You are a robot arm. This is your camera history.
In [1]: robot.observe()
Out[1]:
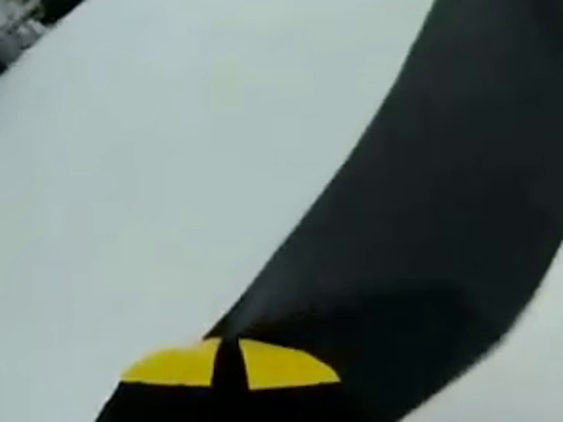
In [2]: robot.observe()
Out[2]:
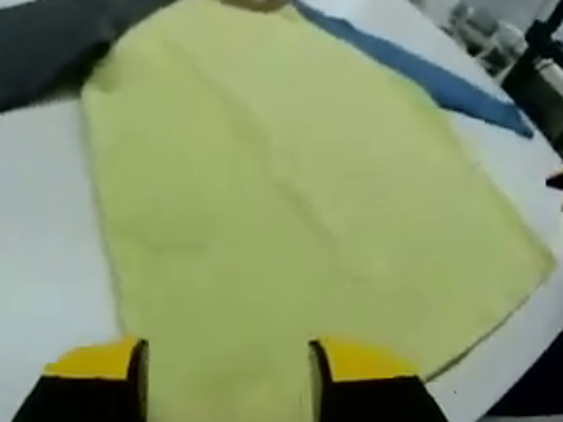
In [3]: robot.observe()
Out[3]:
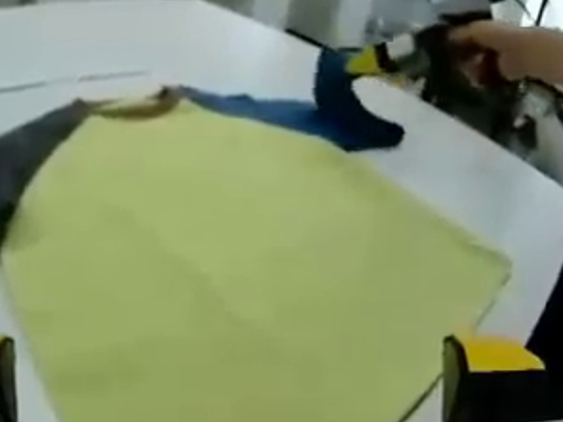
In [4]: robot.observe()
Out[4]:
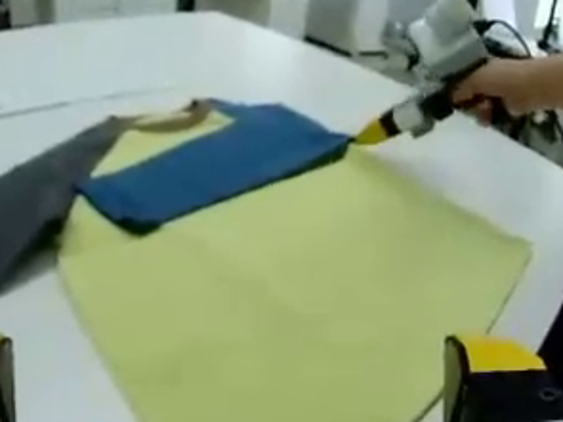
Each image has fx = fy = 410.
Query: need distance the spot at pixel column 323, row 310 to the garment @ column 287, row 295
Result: 2.8 cm
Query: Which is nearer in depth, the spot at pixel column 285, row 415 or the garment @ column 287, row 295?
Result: the spot at pixel column 285, row 415
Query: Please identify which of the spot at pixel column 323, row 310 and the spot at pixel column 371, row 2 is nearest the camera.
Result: the spot at pixel column 323, row 310
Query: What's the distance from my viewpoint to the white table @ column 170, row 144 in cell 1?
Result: 31.0 cm
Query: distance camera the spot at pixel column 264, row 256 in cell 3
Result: 29.5 cm
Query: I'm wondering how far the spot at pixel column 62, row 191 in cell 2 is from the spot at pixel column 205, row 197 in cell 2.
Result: 7.7 cm
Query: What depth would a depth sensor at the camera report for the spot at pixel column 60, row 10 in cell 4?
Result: 186.4 cm
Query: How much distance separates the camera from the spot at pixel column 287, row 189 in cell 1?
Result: 22.8 cm
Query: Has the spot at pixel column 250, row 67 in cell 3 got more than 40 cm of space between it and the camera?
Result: yes
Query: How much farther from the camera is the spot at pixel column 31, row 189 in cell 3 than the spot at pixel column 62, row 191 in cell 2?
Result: 10.5 cm
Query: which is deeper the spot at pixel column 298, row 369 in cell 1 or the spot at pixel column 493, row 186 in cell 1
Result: the spot at pixel column 493, row 186 in cell 1
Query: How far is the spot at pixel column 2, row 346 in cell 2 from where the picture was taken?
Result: 12.5 cm
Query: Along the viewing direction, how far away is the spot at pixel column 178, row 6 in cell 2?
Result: 34.9 cm
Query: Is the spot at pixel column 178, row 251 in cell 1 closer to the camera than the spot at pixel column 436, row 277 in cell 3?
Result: yes
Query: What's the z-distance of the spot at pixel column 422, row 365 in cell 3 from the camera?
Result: 24.4 cm
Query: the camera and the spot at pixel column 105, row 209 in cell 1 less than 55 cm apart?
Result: yes
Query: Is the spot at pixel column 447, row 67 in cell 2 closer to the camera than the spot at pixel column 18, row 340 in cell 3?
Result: no
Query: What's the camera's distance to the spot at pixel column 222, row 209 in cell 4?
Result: 35.1 cm
